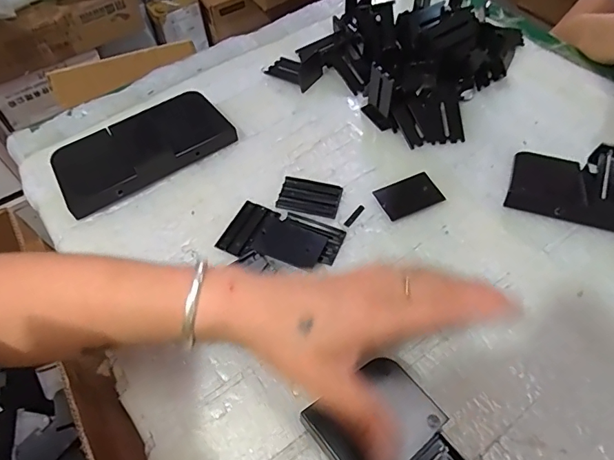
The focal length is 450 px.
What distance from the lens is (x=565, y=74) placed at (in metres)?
0.50

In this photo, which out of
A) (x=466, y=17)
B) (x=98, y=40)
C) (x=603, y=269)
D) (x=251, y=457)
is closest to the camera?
(x=251, y=457)

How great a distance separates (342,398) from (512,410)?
0.452 feet

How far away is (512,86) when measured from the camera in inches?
19.24

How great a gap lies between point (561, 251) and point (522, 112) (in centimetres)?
16.8

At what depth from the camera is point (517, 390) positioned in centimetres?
31.5

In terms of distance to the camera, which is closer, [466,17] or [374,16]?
[466,17]

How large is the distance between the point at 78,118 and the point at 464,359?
45.5 centimetres

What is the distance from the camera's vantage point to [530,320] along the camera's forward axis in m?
0.34

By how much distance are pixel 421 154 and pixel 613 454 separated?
0.28m

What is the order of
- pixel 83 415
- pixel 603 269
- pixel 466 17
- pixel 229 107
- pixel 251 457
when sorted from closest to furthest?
1. pixel 251 457
2. pixel 603 269
3. pixel 466 17
4. pixel 229 107
5. pixel 83 415

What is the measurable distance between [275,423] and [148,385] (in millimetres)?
99

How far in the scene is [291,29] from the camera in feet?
1.87

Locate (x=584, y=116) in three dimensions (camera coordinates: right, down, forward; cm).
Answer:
(28.5, -11.7, 46.1)

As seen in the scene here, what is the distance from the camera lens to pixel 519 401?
0.31 metres

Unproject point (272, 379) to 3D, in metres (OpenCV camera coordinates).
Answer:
(-0.025, 0.110, 0.328)

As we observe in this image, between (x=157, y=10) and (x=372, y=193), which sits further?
(x=157, y=10)

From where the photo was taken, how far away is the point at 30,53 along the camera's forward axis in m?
1.32

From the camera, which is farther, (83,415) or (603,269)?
(83,415)

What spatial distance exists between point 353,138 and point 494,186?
0.470 feet

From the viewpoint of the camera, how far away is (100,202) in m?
0.41

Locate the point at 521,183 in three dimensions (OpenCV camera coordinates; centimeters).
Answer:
(18.8, -4.1, 39.4)

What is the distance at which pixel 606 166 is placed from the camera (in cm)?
38.3
